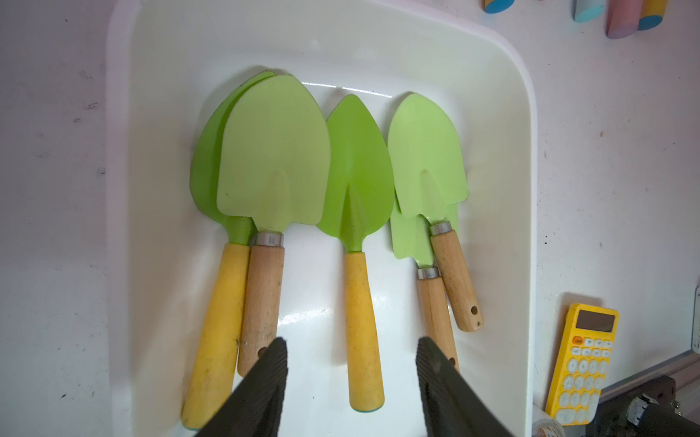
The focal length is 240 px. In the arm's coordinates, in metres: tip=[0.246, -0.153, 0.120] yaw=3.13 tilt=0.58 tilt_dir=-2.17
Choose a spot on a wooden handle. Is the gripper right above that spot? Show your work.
Wooden handle: pixel (217, 351)
Where the gripper would land: (306, 285)
Gap right in the picture ≈ -0.057 m
Gap up in the picture ≈ -0.024 m
Picture right, in the arm's axes = (cos(yaw), sin(yaw)) = (cos(3.13), sin(3.13)) = (-1.000, 0.012)
Picture up, in the arm's axes = (-sin(yaw), cos(yaw)) = (-0.012, -1.000)
Move = gap right × picture right + gap up × picture up = -0.057 × (-1.000, 0.012) + (-0.024) × (-0.012, -1.000) = (0.057, 0.023) m
Target = tip + move = (0.246, -0.153) + (0.057, 0.023) = (0.303, -0.130) m
Length of the move = √(0.057² + 0.023²) = 0.061 m
Lined up (within 0.02 m)? 0.061 ≥ 0.02, so no
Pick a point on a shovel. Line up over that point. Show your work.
Shovel: pixel (361, 178)
Where the gripper would land: (306, 285)
Gap right in the picture ≈ 0.042 m
Gap up in the picture ≈ 0.079 m
Picture right, in the arm's axes = (cos(yaw), sin(yaw)) = (cos(3.13), sin(3.13)) = (-1.000, 0.012)
Picture up, in the arm's axes = (-sin(yaw), cos(yaw)) = (-0.012, -1.000)
Move = gap right × picture right + gap up × picture up = 0.042 × (-1.000, 0.012) + 0.079 × (-0.012, -1.000) = (-0.043, -0.078) m
Target = tip + move = (0.246, -0.153) + (-0.043, -0.078) = (0.203, -0.231) m
Length of the move = √((-0.043)² + (-0.078)²) = 0.089 m
Lined up already (within 0.02 m)? 0.089 ≥ 0.02, so no
